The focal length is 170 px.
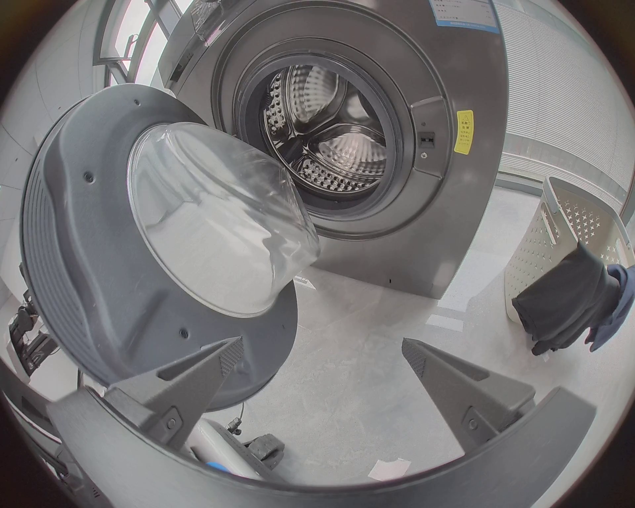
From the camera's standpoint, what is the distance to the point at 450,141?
153 millimetres

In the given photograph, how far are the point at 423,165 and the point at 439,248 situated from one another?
0.179m

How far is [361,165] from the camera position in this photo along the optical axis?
52.2 cm

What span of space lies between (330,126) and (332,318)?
637 mm

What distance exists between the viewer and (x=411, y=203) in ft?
0.856

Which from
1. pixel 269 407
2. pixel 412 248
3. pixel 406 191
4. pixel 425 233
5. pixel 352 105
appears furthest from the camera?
pixel 269 407

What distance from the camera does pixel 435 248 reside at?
0.305 metres

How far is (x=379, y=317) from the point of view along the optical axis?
0.505 metres

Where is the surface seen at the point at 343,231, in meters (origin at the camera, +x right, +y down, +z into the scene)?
(0.063, -0.055, 0.413)

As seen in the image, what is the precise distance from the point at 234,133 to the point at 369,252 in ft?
1.388

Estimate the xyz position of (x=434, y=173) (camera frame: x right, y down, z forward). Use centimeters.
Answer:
(16.3, -11.3, 20.0)

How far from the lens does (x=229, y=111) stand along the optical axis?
0.836ft

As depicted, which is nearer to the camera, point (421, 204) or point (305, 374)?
point (421, 204)

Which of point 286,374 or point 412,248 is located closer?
point 412,248

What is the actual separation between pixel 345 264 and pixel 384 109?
17.04 inches

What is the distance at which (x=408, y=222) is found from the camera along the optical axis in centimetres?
29.2

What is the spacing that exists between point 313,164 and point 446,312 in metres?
0.666

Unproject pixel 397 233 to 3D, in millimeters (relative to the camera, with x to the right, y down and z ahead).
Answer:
(160, -40, 328)

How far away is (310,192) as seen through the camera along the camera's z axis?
0.433 meters

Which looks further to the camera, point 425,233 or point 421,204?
point 425,233

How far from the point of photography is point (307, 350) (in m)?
0.518

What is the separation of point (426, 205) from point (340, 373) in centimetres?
48.6

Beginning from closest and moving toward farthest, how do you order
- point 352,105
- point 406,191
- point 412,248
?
point 406,191 → point 412,248 → point 352,105
